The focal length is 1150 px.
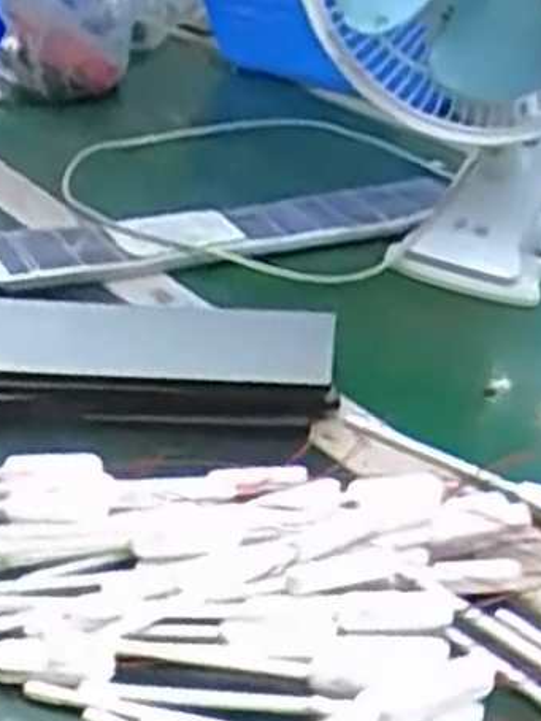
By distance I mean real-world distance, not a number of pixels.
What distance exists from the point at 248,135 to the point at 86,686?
0.662 m

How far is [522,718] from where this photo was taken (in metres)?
0.401

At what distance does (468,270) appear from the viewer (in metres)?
0.727

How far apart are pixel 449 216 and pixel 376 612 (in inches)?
15.21

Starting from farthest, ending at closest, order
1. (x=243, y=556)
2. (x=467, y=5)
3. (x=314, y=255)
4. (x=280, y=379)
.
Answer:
(x=314, y=255), (x=467, y=5), (x=280, y=379), (x=243, y=556)

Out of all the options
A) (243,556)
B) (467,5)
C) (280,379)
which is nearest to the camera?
(243,556)

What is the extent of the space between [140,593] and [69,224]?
0.383 meters

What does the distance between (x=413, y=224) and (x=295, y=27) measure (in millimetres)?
337

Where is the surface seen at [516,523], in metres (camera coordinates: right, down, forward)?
(0.105, 0.070, 0.483)

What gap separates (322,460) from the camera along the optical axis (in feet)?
1.792

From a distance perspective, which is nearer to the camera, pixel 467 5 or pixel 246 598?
pixel 246 598

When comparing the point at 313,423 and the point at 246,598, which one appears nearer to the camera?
the point at 246,598

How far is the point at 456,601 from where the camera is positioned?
0.447 m

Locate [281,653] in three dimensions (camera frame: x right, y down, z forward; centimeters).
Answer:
(0.4, 11.1, 43.1)

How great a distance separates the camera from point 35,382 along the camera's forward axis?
580mm

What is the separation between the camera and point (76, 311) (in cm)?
62.7

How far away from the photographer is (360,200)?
0.810m

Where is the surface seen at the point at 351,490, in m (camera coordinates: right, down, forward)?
(0.036, 0.058, 0.510)

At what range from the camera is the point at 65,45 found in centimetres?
104.5

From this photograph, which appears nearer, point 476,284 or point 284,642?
point 284,642

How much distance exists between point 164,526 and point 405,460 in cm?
12.8

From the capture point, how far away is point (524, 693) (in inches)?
16.06

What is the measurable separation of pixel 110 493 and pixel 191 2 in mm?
828
